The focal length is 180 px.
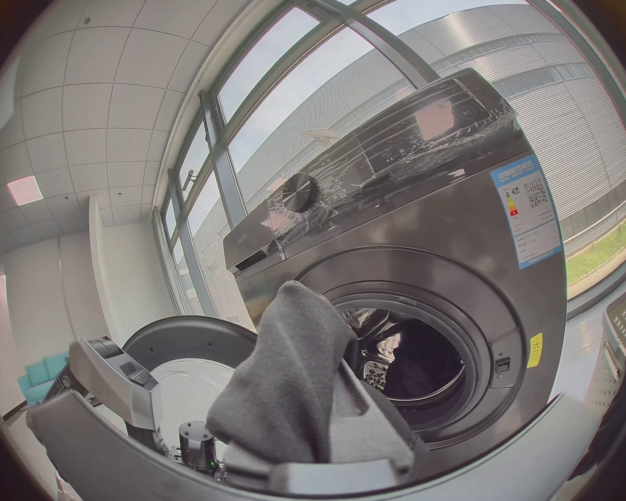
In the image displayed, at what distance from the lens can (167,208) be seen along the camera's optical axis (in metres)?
2.87

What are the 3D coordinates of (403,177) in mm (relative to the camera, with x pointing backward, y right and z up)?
(-176, 99, 80)

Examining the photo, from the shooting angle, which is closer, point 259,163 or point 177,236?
point 259,163

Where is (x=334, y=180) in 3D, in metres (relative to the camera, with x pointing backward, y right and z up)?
(-0.225, 0.029, 0.092)

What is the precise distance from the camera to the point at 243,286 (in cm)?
40.9

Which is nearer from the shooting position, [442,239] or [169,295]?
[442,239]

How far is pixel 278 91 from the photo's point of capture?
1043 mm

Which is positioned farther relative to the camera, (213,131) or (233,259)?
(213,131)

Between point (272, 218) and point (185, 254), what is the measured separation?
8.637ft

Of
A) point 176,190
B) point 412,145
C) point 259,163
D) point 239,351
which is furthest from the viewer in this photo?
point 176,190

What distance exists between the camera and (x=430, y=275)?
18.7 centimetres

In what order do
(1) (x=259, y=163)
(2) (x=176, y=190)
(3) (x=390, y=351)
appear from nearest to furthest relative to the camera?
(3) (x=390, y=351)
(1) (x=259, y=163)
(2) (x=176, y=190)

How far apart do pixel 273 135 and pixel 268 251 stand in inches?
46.85

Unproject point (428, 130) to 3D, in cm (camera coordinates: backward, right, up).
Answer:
(-14.9, 12.4, 13.0)

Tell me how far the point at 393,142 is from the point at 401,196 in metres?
0.06

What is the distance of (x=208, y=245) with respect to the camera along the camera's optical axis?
6.431ft

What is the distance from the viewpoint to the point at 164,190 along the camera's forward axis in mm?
2727

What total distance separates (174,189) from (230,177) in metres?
1.82

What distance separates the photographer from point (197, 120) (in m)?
1.71

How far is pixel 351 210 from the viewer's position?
0.22 metres

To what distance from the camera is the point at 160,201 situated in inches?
116.28

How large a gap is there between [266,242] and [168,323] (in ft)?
0.89

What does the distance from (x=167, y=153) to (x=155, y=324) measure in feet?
9.83
